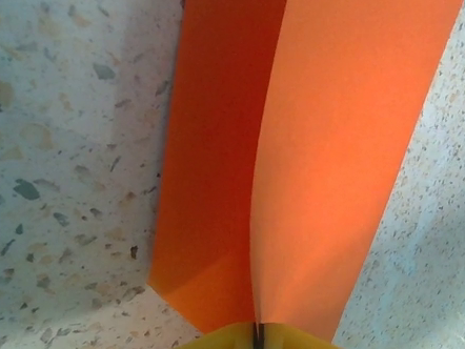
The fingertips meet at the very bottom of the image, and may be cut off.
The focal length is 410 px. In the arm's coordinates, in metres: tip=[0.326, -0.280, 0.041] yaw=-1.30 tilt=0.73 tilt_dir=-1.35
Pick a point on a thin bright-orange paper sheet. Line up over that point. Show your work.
Thin bright-orange paper sheet: pixel (264, 251)
Going straight down, the gripper lands at: (230, 317)
Offset right in the image: about 0.009 m
Offset up in the image: about 0.017 m
Image right, in the arm's axes = (cos(yaw), sin(yaw)) = (cos(-1.30), sin(-1.30)) = (0.267, -0.964)
Image up, in the arm's axes = (-sin(yaw), cos(yaw)) = (0.964, 0.267)
Move = offset right * image right + offset up * image up = 0.009 * (0.267, -0.964) + 0.017 * (0.964, 0.267) = (0.019, -0.004) m
New position = tip + move = (0.326, -0.280) + (0.019, -0.004) = (0.345, -0.284) m
Length of the move = sqrt(0.019^2 + (-0.004)^2) = 0.019 m
Lined up to begin with (within 0.02 m)? 0.019 < 0.02, so yes
